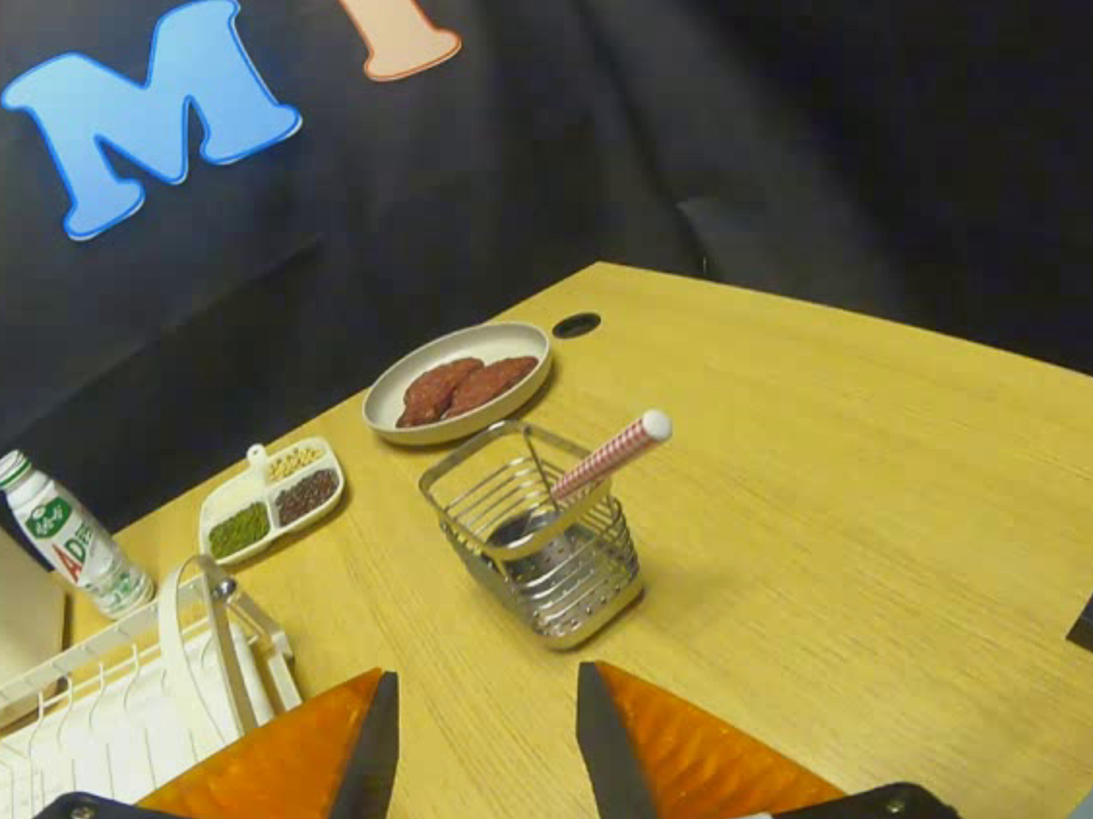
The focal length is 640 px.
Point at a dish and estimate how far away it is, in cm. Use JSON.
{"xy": [460, 382], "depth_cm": 61.5}
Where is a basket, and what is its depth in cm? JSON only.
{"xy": [539, 539], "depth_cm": 26.6}
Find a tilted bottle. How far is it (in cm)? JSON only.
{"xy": [70, 533], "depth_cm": 43.7}
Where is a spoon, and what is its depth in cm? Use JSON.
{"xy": [603, 461], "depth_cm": 25.5}
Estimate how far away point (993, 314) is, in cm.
67.7
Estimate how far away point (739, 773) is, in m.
0.09
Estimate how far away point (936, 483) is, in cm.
27.9
